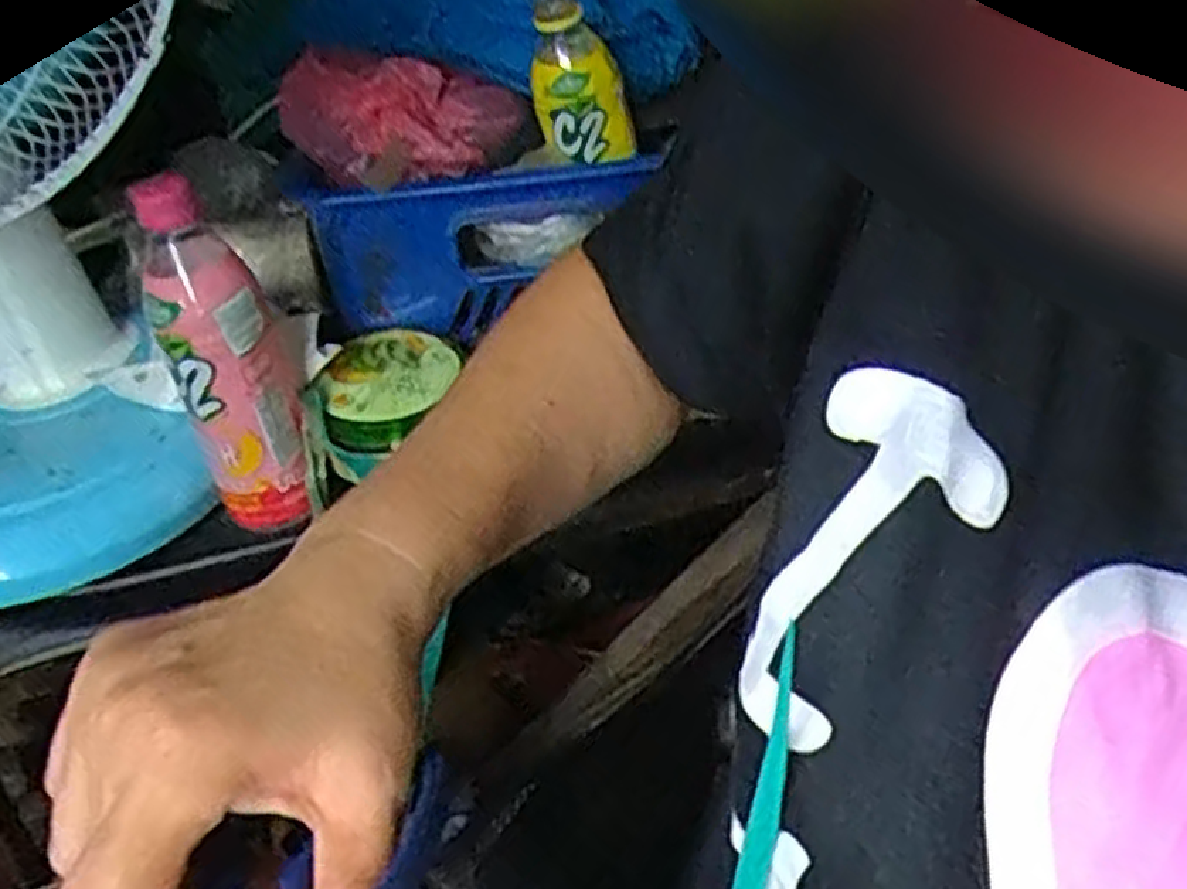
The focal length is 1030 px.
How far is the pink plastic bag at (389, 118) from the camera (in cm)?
67.6
